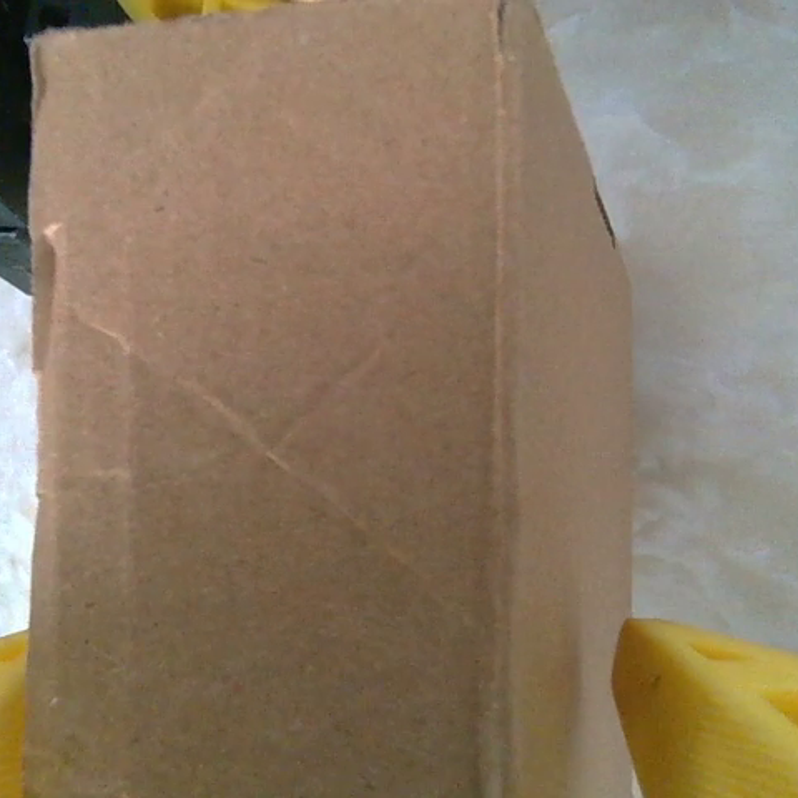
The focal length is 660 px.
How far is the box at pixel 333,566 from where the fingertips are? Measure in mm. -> 38
